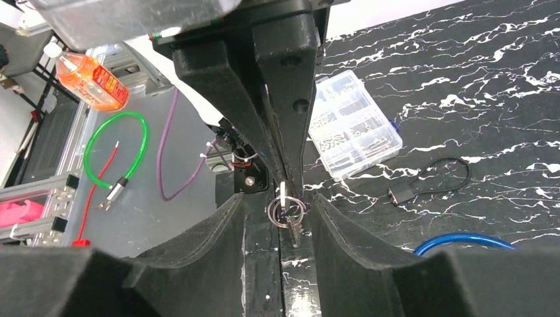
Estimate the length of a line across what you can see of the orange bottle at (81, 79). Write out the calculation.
True span: about 9.9 cm
Edges: (72, 92), (96, 61)
Span in the image = sqrt((96 - 72)^2 + (92 - 61)^2) = 39 px
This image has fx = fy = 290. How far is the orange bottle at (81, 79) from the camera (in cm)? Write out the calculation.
Distance from the camera = focal length * true span / span in the image = 290 * 9.9 / 39 = 73.6 cm
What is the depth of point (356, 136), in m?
0.512
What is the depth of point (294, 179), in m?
0.177
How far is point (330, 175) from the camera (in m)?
0.499
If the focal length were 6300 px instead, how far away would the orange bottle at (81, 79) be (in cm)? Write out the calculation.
Distance from the camera = focal length * true span / span in the image = 6300 * 9.9 / 39 = 1599.2 cm
